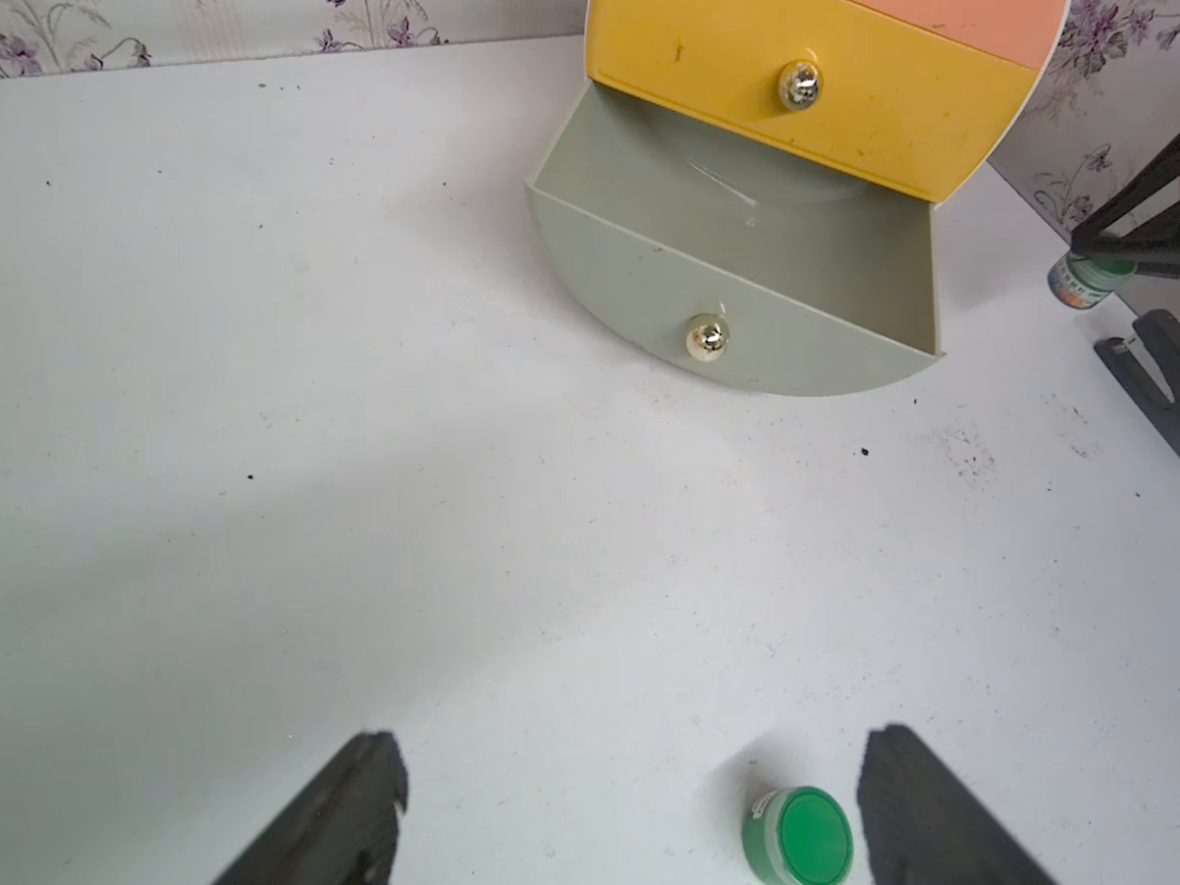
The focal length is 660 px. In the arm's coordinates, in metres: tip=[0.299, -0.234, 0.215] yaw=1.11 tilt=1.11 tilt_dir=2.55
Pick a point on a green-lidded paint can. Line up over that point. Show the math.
Green-lidded paint can: pixel (796, 832)
Going straight down, the gripper lands at: (504, 844)
Offset right in the image ≈ 0.107 m
Offset up in the image ≈ 0.003 m
Image right, in the arm's axes = (cos(yaw), sin(yaw)) = (cos(1.11), sin(1.11)) = (0.445, 0.896)
Image up, in the arm's axes = (-sin(yaw), cos(yaw)) = (-0.896, 0.445)
Move = offset right × image right + offset up × image up = 0.107 × (0.445, 0.896) + 0.003 × (-0.896, 0.445) = (0.045, 0.097) m
Goal = tip + move = (0.299, -0.234) + (0.045, 0.097) = (0.344, -0.137) m
Distance to move = √(0.045² + 0.097²) = 0.107 m
Already lined up (within 0.02 m)? 0.107 ≥ 0.02, so no
